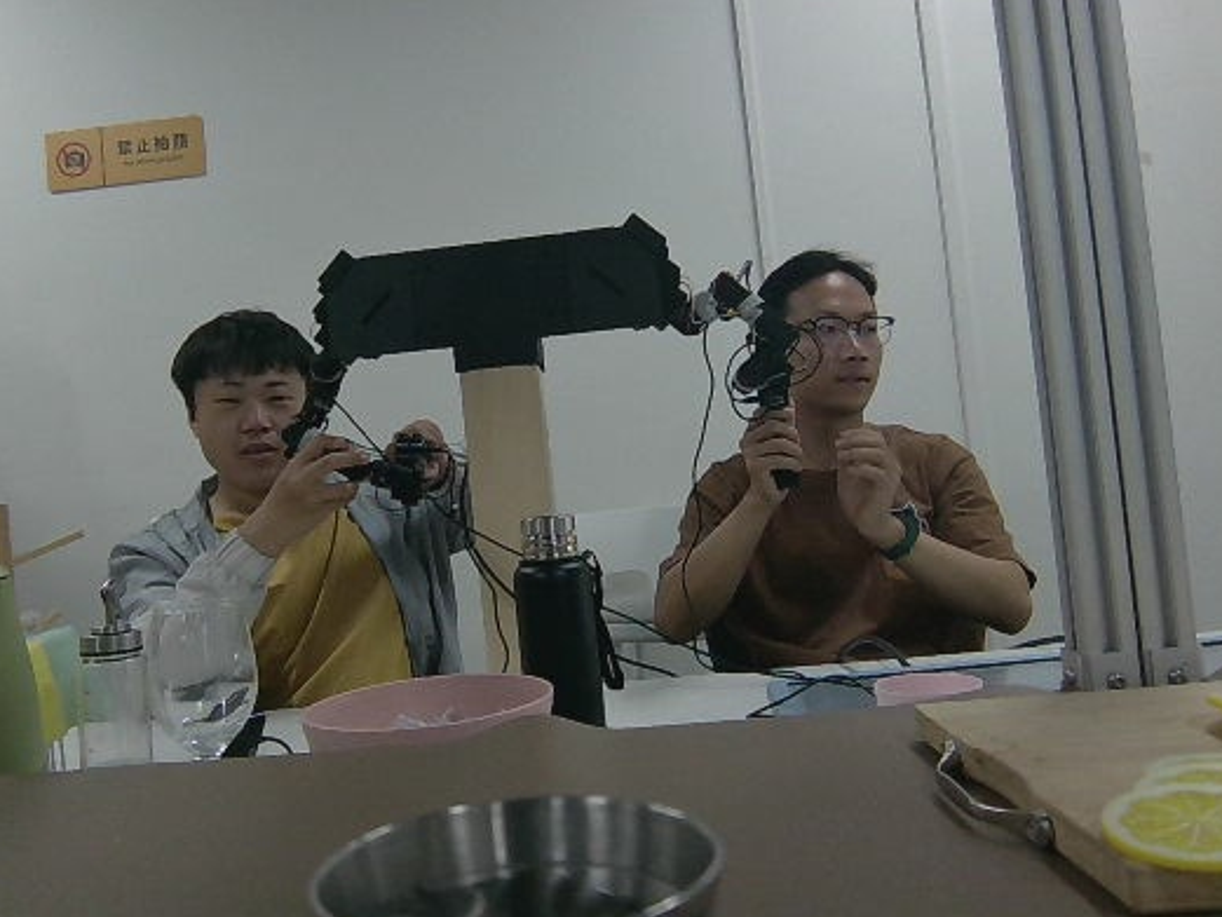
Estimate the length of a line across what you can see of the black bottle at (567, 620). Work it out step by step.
True size ≈ 6.8 cm
Endpoints: (519, 624), (596, 619)
Apparent size = √((596 − 519)² + (624 − 619)²) = 77 px
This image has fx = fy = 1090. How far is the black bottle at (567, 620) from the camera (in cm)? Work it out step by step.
Distance = focal length × true size ÷ apparent size = 1090 × 6.8 ÷ 77 = 96.3 cm
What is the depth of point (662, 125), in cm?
261.5
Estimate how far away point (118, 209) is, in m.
2.73
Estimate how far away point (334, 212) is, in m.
2.68
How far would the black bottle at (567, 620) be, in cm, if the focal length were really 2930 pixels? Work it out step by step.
Distance = focal length × true size ÷ apparent size = 2930 × 6.8 ÷ 77 = 258.8 cm
